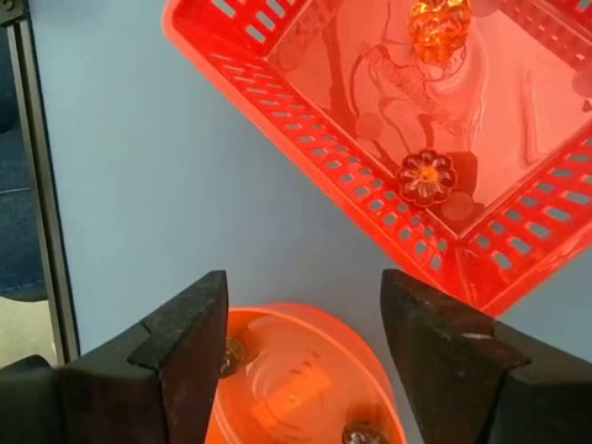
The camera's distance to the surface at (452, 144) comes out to 17.2 cm.
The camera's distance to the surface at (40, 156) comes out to 24.6 cm.
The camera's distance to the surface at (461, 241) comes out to 17.1 cm.
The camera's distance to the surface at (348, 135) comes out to 18.4 cm.
